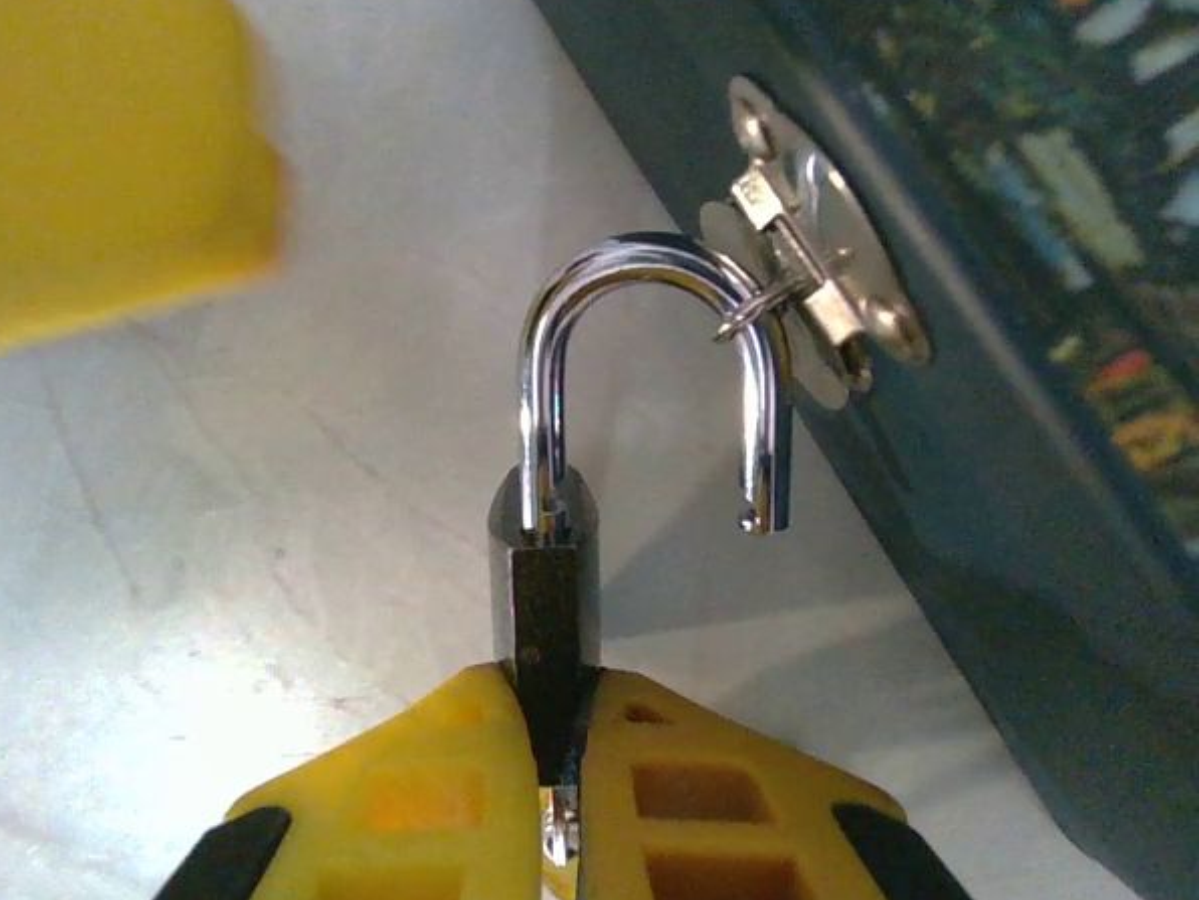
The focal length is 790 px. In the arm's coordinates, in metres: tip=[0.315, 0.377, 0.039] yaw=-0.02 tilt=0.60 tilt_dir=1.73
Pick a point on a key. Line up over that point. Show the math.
Key: pixel (556, 826)
Where the gripper would land: (576, 685)
Offset right in the image ≈ 0.000 m
Offset up in the image ≈ -0.012 m
Image right, in the arm's axes = (cos(yaw), sin(yaw)) = (cos(-0.02), sin(-0.02)) = (1.000, -0.020)
Image up, in the arm's axes = (-sin(yaw), cos(yaw)) = (0.020, 1.000)
Move = offset right * image right + offset up * image up = 0.000 * (1.000, -0.020) + (-0.012) * (0.020, 1.000) = (0.000, -0.012) m
Target = tip + move = (0.315, 0.377) + (0.000, -0.012) = (0.315, 0.365) m
Distance to move = sqrt(0.000^2 + (-0.012)^2) = 0.012 m
Already lined up (within 0.02 m)? 0.012 < 0.02, so yes
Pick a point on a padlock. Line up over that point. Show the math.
Padlock: pixel (546, 586)
Where the gripper would land: (576, 685)
Offset right in the image ≈ 0.001 m
Offset up in the image ≈ 0.017 m
Image right, in the arm's axes = (cos(yaw), sin(yaw)) = (cos(-0.02), sin(-0.02)) = (1.000, -0.020)
Image up, in the arm's axes = (-sin(yaw), cos(yaw)) = (0.020, 1.000)
Move = offset right * image right + offset up * image up = 0.001 * (1.000, -0.020) + 0.017 * (0.020, 1.000) = (0.001, 0.017) m
Target = tip + move = (0.315, 0.377) + (0.001, 0.017) = (0.316, 0.394) m
Distance to move = sqrt(0.001^2 + 0.017^2) = 0.017 m
Already lined up (within 0.02 m)? 0.017 < 0.02, so yes
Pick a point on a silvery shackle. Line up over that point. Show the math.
Silvery shackle: pixel (652, 270)
Where the gripper would land: (576, 685)
Offset right in the image ≈ 0.013 m
Offset up in the image ≈ 0.046 m
Image right, in the arm's axes = (cos(yaw), sin(yaw)) = (cos(-0.02), sin(-0.02)) = (1.000, -0.020)
Image up, in the arm's axes = (-sin(yaw), cos(yaw)) = (0.020, 1.000)
Move = offset right * image right + offset up * image up = 0.013 * (1.000, -0.020) + 0.046 * (0.020, 1.000) = (0.014, 0.046) m
Target = tip + move = (0.315, 0.377) + (0.014, 0.046) = (0.329, 0.423) m
Distance to move = sqrt(0.014^2 + 0.046^2) = 0.048 m
Already lined up (within 0.02 m)? 0.048 >= 0.02, so no
